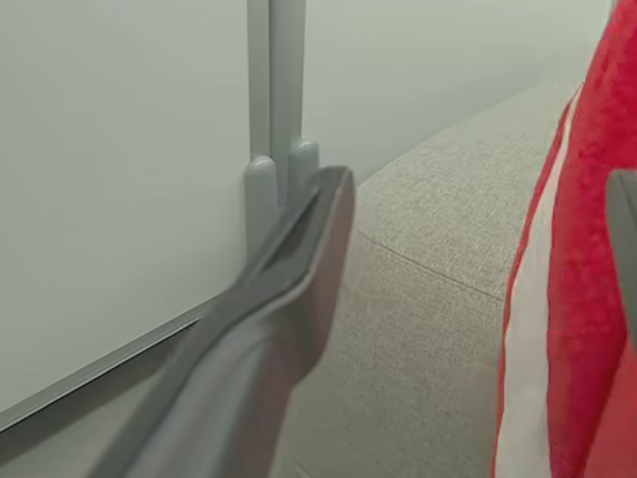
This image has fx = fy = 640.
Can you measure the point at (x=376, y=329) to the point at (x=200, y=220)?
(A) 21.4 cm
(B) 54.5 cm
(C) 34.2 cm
C
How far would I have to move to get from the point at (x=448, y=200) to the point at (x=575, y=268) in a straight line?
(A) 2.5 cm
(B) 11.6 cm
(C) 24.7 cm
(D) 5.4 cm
C
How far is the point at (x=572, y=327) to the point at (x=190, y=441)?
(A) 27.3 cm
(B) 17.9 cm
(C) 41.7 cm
B
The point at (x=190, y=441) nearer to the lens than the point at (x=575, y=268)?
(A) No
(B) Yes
B
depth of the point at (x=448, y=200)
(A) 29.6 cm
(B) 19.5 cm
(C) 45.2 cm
C
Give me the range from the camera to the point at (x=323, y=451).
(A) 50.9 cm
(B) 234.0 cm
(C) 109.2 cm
A
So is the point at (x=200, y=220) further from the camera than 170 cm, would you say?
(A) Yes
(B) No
B
